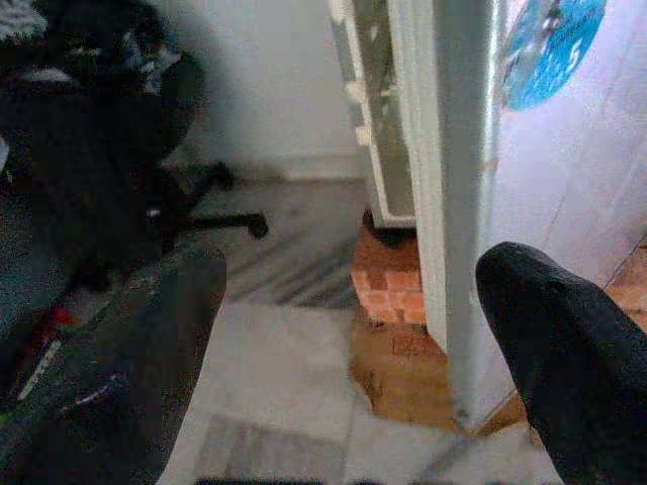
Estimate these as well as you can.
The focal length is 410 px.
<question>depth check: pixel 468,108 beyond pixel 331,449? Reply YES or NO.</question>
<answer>NO</answer>
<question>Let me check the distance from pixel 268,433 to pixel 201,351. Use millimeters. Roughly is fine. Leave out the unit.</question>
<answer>842</answer>
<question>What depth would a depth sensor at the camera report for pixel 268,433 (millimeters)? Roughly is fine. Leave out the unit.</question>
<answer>842</answer>
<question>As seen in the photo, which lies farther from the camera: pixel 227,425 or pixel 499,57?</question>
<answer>pixel 227,425</answer>
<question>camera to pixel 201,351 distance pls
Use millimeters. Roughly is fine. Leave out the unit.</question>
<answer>88</answer>
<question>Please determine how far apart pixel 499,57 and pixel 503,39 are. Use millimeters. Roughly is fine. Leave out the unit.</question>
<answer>7</answer>
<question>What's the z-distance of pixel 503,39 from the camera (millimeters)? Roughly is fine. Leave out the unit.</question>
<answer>181</answer>
